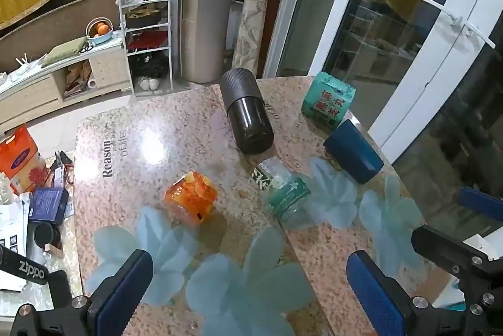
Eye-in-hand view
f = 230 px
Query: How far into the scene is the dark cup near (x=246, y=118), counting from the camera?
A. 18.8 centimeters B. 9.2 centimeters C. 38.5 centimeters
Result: C
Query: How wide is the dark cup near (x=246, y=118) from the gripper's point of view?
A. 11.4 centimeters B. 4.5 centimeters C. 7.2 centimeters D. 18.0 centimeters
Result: C
